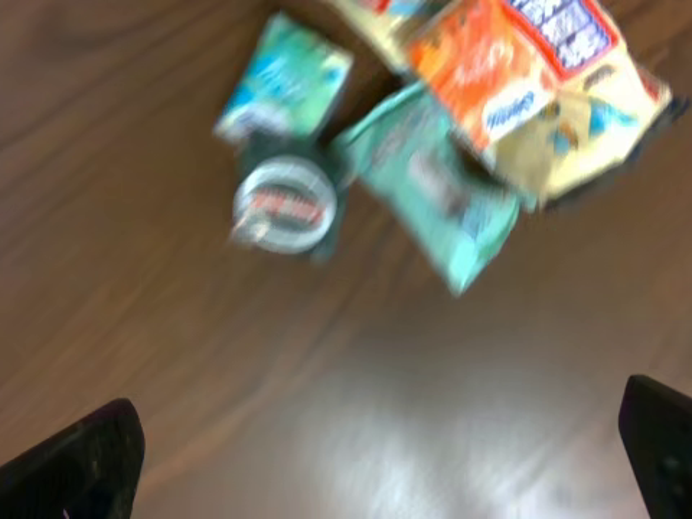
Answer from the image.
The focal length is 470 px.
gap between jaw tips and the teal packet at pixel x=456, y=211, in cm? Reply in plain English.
approx 20.3 cm
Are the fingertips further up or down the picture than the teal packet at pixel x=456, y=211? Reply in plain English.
The fingertips are further down in the picture.
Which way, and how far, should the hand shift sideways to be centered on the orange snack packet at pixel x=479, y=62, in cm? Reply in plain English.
5.9 cm to the right, more or less.
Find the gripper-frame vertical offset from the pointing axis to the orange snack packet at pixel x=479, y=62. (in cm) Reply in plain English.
6.2 cm up in the tool frame.
